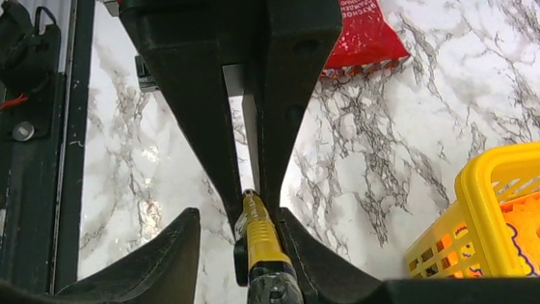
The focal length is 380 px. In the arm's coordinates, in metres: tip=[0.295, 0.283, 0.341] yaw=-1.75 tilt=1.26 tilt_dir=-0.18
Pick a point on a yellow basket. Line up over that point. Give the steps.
Yellow basket: pixel (460, 252)
Spot straight below the gripper: (250, 287)
Error right in the image ≈ 0.169 m
Error up in the image ≈ 0.009 m
Image right, in the arm's axes = (cos(yaw), sin(yaw)) = (cos(-1.75), sin(-1.75)) = (-0.178, -0.984)
Image up, in the arm's axes = (-sin(yaw), cos(yaw)) = (0.984, -0.178)
Move = error right × image right + error up × image up = 0.169 × (-0.178, -0.984) + 0.009 × (0.984, -0.178) = (-0.021, -0.168) m
Target = tip + move = (0.295, 0.283) + (-0.021, -0.168) = (0.274, 0.115) m
Distance to move = √((-0.021)² + (-0.168)²) = 0.169 m
Lined up before the move (within 0.02 m)? 0.169 ≥ 0.02, so no
